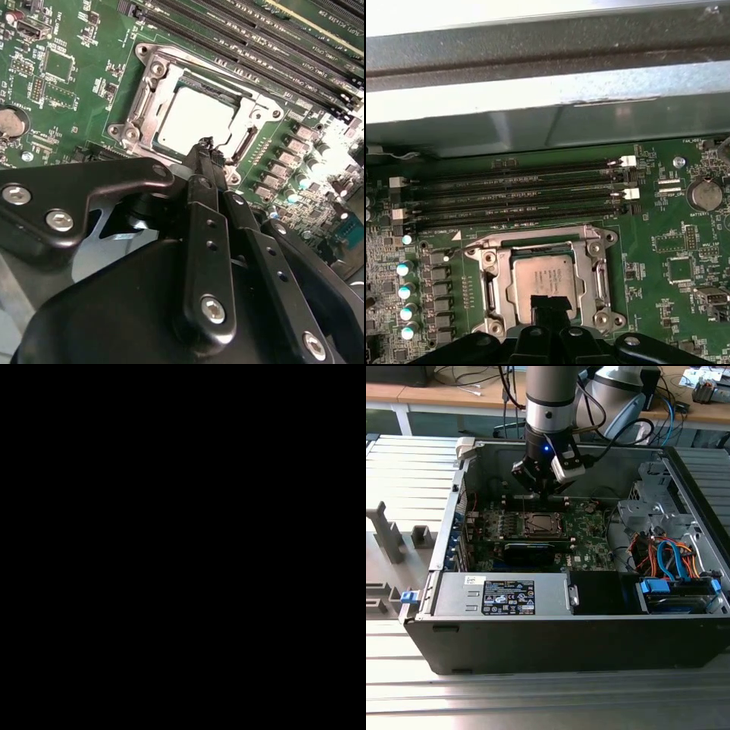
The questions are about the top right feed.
<question>The cpu near (544, 278) is how far from the cover near (584, 243), in centimeters?</question>
<answer>3.4cm.</answer>
<question>Give me the range from the camera to the coin battery near (706, 193). [centimeters]</question>
<answer>21.0cm.</answer>
<question>How wide must the gripper open to fit around the coin battery near (706, 193), in centimeters?</question>
<answer>2.3cm.</answer>
<question>I'd like the distance from the camera to the cover near (584, 243). [centimeters]</question>
<answer>20.7cm.</answer>
